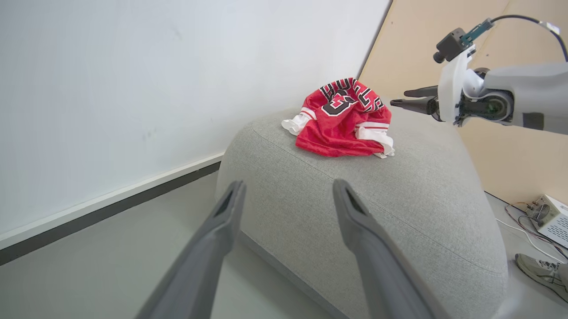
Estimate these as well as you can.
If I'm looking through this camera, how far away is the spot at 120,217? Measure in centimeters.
About 54.3 cm
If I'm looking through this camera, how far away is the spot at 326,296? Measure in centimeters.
About 41.3 cm
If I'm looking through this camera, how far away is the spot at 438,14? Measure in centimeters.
About 117.8 cm
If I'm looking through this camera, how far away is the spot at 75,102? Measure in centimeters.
About 36.5 cm
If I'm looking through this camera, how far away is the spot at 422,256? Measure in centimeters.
About 31.1 cm
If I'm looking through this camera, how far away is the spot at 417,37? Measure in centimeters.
About 126.7 cm
